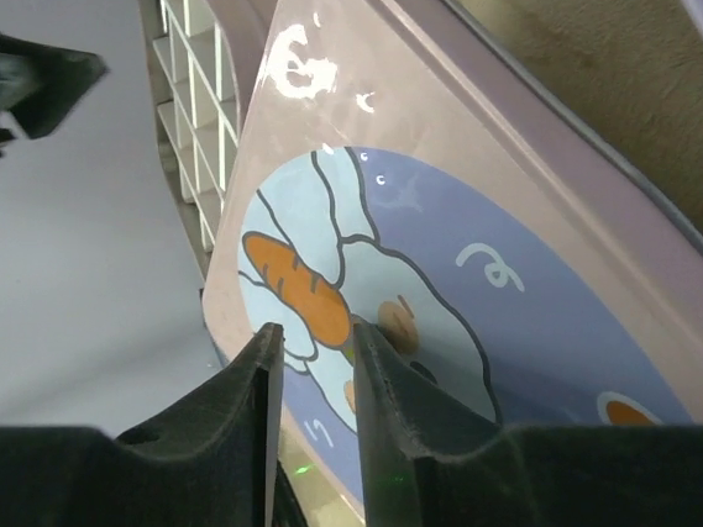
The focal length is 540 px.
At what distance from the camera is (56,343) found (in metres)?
0.68

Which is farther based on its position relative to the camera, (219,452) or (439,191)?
(439,191)

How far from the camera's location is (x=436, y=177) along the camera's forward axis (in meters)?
0.10

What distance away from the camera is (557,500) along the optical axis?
32 mm

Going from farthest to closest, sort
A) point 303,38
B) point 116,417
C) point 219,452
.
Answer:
point 116,417
point 303,38
point 219,452

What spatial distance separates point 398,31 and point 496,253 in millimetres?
42

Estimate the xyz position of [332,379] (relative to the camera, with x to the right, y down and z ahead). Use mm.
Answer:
(-6, 39, 179)

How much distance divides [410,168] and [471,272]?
23mm

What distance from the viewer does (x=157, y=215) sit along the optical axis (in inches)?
24.97

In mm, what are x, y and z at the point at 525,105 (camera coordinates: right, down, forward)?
(28, -25, 87)

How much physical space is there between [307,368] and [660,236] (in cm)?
13.0

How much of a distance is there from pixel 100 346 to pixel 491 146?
744mm

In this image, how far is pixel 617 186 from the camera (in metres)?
0.08

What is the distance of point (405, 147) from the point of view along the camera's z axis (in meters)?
0.10

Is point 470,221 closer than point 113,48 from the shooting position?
Yes

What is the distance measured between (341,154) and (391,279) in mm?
32

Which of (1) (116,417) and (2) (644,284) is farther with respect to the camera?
(1) (116,417)

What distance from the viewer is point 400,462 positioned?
6.7cm

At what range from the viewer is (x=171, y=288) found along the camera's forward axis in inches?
27.99

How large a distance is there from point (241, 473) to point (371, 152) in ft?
0.22

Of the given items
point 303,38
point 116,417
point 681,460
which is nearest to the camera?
point 681,460

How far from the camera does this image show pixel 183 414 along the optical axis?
0.08 meters

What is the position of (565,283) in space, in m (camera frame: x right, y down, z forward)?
(0.035, 0.003, 0.089)
